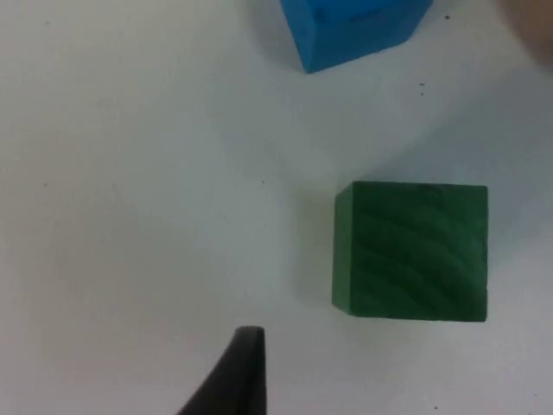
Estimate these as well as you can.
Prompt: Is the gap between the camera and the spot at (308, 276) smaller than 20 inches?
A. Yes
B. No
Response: A. Yes

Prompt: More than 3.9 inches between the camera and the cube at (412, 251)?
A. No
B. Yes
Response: B. Yes

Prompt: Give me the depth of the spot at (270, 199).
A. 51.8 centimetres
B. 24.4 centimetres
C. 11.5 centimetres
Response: B. 24.4 centimetres

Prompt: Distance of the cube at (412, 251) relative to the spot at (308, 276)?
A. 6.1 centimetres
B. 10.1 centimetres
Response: A. 6.1 centimetres

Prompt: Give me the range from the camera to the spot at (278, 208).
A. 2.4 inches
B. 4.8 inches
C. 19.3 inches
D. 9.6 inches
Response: D. 9.6 inches

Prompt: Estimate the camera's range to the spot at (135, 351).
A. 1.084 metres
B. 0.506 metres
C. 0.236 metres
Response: C. 0.236 metres

